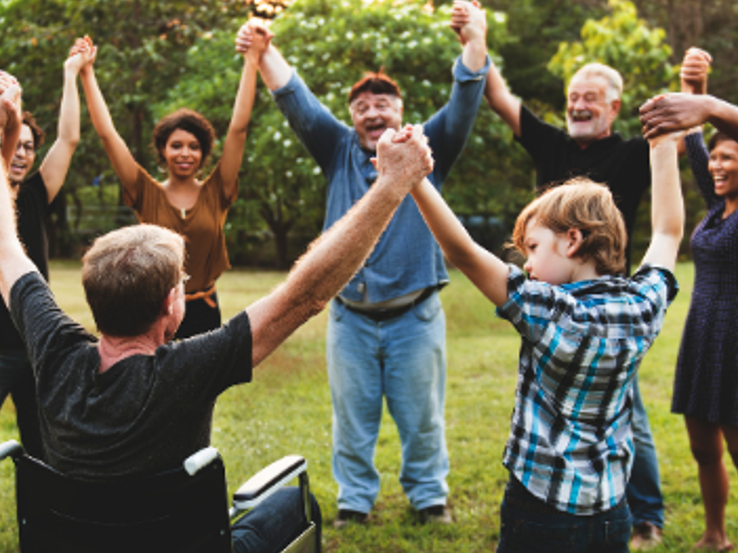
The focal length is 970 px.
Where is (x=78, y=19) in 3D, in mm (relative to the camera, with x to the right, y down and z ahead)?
(-4917, -4332, 16415)

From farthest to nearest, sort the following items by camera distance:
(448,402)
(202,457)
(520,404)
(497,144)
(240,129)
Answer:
(497,144) > (448,402) > (240,129) > (520,404) > (202,457)

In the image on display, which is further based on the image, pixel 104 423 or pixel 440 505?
pixel 440 505

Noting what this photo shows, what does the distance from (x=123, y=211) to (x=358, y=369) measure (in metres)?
29.4

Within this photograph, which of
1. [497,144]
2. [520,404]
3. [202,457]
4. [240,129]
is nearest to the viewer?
[202,457]

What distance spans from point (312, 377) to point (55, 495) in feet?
23.7

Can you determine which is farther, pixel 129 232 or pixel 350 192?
pixel 350 192

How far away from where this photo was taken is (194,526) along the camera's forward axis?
7.01 ft

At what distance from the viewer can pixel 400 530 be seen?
186 inches

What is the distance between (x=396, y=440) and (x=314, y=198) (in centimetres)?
1495

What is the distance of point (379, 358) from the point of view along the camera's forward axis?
5046 millimetres

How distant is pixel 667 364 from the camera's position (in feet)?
33.0

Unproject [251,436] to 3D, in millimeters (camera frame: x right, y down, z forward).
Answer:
(-831, 1128, 6747)

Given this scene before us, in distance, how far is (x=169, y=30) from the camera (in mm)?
17770

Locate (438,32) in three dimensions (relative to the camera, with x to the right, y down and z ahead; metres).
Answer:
(1.31, -4.66, 19.00)

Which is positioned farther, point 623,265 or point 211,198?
point 211,198

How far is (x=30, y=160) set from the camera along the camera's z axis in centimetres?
424

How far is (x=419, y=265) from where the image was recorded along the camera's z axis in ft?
16.1

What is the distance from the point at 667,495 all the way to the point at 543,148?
2.08m

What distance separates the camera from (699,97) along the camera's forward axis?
2.32 meters

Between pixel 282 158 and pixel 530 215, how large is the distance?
17462 millimetres

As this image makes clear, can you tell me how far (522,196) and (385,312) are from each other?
2330cm

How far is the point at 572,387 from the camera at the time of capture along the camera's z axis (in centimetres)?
238
